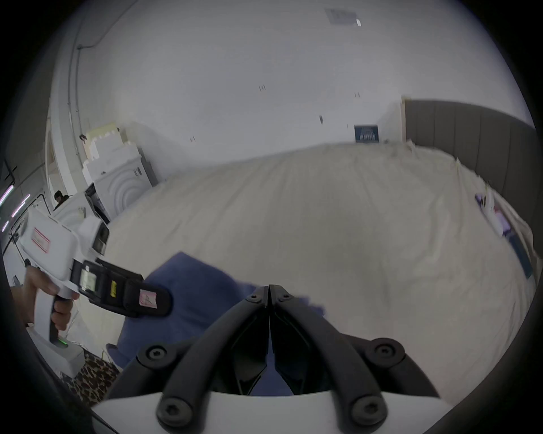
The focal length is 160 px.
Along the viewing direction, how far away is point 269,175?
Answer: The camera is 60.4 centimetres from point 269,175.
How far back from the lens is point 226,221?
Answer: 39.3 centimetres, roughly.
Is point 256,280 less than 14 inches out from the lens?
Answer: Yep.
